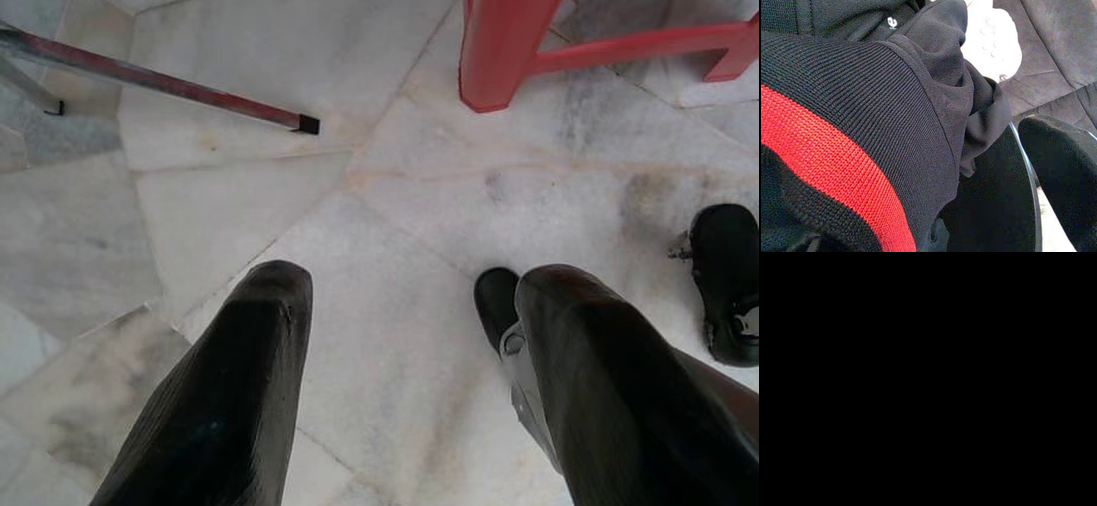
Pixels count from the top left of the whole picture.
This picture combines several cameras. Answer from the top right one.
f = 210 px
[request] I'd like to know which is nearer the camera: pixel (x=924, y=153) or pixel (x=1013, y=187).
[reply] pixel (x=924, y=153)
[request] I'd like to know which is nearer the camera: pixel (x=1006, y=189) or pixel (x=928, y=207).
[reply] pixel (x=928, y=207)
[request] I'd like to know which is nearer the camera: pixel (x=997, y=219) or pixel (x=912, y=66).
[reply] pixel (x=912, y=66)
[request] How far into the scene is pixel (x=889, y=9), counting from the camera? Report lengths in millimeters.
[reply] roughly 122 millimeters
